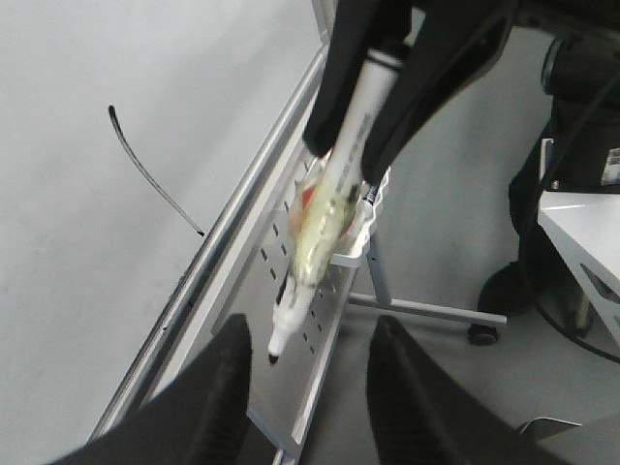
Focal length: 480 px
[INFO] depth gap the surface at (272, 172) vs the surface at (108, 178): 24.0cm.
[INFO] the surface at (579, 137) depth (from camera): 46.5cm.
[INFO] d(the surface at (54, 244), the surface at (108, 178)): 6.0cm.
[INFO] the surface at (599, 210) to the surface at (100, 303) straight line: 47.1cm.
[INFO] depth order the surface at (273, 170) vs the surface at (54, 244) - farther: The surface at (273, 170).
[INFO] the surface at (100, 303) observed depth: 34.1cm.
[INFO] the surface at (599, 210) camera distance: 49.0cm.
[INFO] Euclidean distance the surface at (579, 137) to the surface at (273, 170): 32.7cm.
